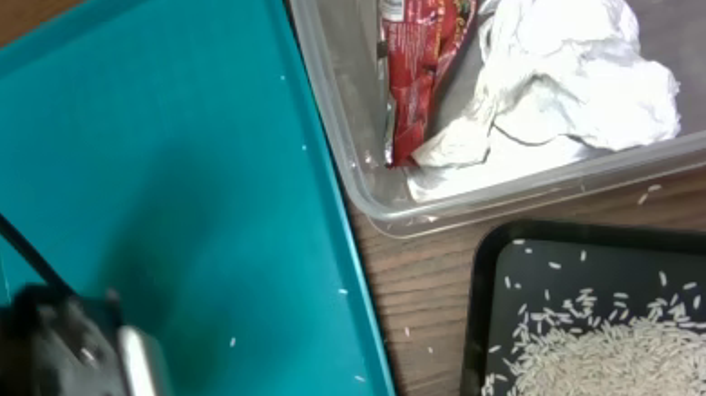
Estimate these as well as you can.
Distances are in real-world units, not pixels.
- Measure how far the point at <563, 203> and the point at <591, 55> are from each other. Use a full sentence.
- distance from the point at <563, 203> to the point at <591, 55> is roughly 7.9 cm
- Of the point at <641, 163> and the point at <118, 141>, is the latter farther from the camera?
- Yes.
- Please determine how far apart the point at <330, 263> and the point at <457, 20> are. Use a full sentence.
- The 3D distance between the point at <330, 263> and the point at <457, 20> comes to 15.8 cm.
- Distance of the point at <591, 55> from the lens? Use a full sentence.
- The point at <591, 55> has a depth from the camera of 31.0 cm.
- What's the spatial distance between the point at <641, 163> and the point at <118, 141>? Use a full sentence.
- The straight-line distance between the point at <641, 163> and the point at <118, 141> is 33.1 cm.
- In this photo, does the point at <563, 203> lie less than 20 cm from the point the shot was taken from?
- No.
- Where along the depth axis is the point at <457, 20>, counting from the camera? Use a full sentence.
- The camera sees the point at <457, 20> at a depth of 34.1 cm.
